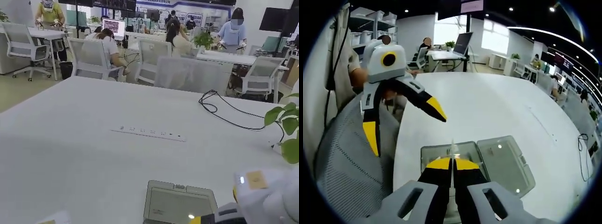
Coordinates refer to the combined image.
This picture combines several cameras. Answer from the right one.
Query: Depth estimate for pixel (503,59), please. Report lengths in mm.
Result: 3604 millimeters.
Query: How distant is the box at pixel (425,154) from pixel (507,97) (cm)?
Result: 48.3 centimeters.
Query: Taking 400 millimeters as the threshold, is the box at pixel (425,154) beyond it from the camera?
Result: No.
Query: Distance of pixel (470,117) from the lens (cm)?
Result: 33.2 centimeters.
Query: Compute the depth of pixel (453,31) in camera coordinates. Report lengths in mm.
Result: 3242 millimeters.
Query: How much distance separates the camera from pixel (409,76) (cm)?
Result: 18.2 centimeters.
